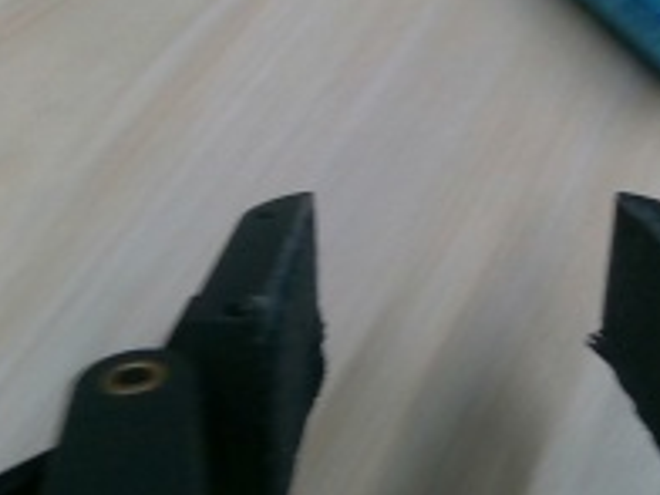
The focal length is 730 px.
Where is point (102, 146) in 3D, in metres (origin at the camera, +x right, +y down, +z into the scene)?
(-0.045, -0.020, 0.150)

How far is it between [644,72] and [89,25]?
125 mm

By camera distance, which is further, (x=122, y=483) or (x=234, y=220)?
(x=234, y=220)

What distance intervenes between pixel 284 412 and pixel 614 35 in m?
0.13

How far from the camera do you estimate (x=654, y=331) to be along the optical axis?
8.2 cm

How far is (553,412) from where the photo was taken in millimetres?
124

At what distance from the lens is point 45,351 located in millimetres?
130

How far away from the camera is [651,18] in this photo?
0.14 metres

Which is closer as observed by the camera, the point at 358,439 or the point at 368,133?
the point at 358,439

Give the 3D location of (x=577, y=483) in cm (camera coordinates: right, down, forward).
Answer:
(4.1, 3.8, 11.8)

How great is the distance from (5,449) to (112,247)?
0.04 meters

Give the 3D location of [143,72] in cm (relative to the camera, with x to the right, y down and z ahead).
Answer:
(-3.9, -3.8, 15.9)

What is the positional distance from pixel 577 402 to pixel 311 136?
0.238 feet

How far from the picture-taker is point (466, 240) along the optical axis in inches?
5.46

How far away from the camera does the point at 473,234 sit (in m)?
0.14

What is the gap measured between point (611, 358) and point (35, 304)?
0.10m

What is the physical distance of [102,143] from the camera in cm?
15.0

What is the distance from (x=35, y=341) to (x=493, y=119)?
0.319 feet

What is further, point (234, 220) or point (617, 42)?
point (617, 42)

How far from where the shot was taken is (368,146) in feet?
0.49

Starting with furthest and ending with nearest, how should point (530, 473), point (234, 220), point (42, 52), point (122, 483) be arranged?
point (42, 52), point (234, 220), point (530, 473), point (122, 483)

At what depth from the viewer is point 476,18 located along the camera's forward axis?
165mm

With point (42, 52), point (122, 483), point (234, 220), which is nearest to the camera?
point (122, 483)
